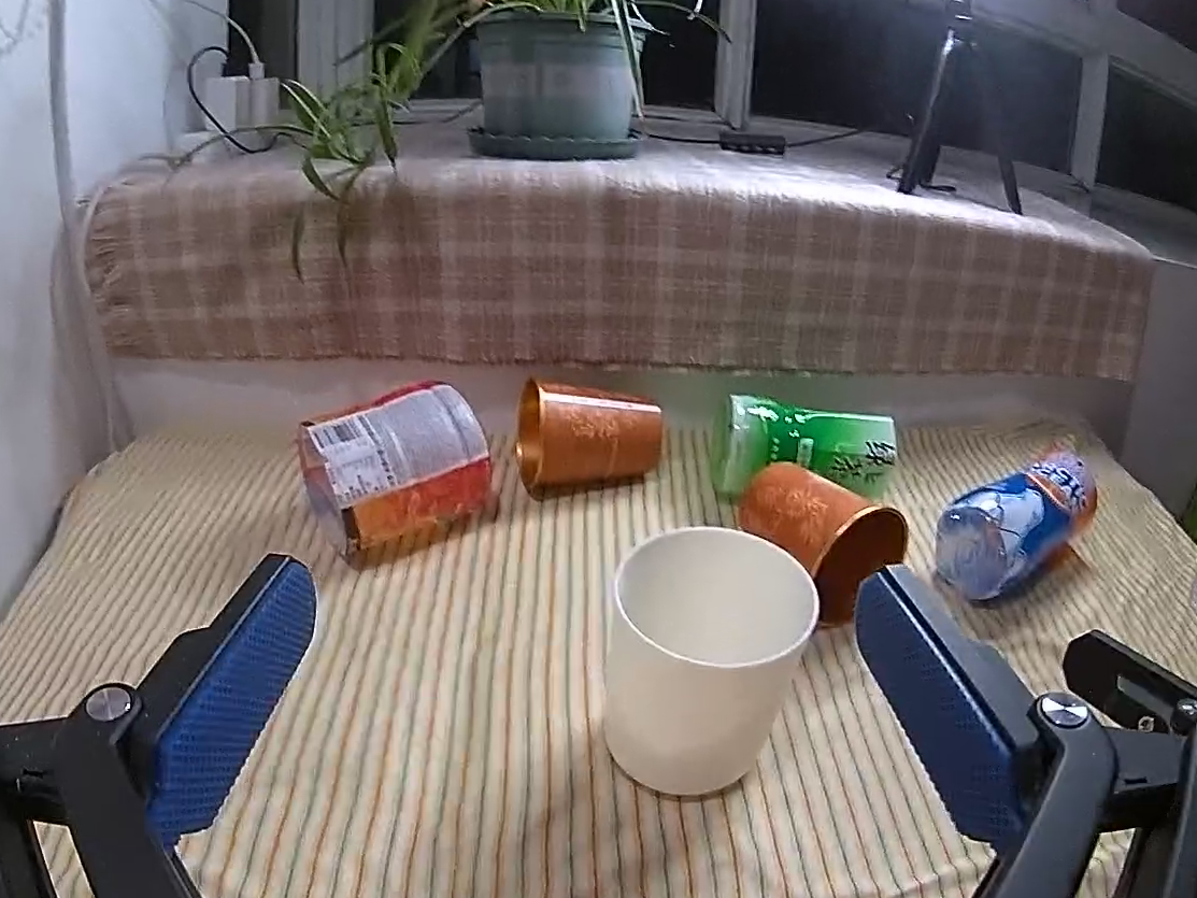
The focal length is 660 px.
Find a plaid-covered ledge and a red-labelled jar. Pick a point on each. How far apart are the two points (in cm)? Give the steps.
Plaid-covered ledge: at (621, 258), depth ≈ 43.7 cm
Red-labelled jar: at (399, 473), depth ≈ 34.4 cm
Gap across the image ≈ 18.1 cm
Depth gap = 43.7 − 34.4 = 9.3 cm
Distance = √(gap across the image² + depth gap²) = √(18.1² + 9.3²) = 20.3 cm
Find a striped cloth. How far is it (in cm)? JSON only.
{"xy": [415, 722], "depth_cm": 26.4}
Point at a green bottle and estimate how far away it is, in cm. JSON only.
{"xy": [808, 445], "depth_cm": 40.2}
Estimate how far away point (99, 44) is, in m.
0.385
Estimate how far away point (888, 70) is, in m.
1.096
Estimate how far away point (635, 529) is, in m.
0.400
